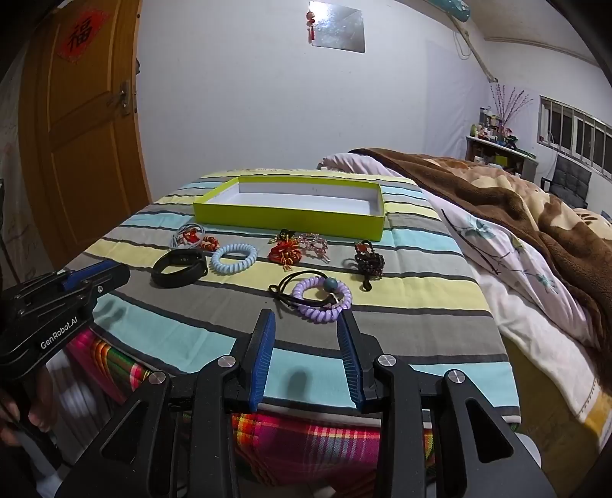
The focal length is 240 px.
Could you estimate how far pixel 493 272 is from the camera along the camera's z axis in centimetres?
37.6

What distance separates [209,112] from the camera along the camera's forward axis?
1.108m

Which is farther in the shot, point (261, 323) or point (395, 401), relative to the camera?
point (261, 323)

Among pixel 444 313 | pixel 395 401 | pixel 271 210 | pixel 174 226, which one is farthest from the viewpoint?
pixel 174 226

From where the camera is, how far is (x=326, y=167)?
85.6cm

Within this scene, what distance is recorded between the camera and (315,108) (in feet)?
4.215

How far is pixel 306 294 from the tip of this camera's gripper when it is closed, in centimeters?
8.1

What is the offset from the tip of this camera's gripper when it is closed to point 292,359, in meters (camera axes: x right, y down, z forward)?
(-0.009, 0.034, 0.022)

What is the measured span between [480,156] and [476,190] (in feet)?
6.535

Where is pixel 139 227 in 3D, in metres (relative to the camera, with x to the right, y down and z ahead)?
(-0.296, -0.054, 0.345)

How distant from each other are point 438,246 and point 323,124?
1.379m

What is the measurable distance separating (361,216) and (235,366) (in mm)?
236

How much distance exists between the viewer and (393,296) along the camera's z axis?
0.203 metres

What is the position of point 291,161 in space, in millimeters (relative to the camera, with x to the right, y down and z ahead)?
(-80, -616, 1435)

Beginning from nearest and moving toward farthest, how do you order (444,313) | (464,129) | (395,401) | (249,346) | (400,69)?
(395,401), (249,346), (444,313), (400,69), (464,129)

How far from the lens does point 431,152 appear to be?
1719 mm

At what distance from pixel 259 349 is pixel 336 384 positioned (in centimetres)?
7.6

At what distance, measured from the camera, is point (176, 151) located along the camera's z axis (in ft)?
3.834

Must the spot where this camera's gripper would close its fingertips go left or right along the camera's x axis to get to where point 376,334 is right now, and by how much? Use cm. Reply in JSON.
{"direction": "right", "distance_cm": 5.4}

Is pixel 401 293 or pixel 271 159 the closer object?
pixel 401 293

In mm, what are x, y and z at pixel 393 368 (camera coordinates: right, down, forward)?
(31, 38, 71)

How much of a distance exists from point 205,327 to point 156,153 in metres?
1.434

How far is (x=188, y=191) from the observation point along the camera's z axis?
1.622ft

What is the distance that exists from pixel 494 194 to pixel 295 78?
1.267 metres

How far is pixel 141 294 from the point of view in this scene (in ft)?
0.663

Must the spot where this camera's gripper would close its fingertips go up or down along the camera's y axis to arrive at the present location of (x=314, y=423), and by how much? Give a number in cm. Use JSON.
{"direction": "down", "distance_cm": 5.9}

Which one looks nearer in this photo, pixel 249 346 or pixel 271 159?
pixel 249 346
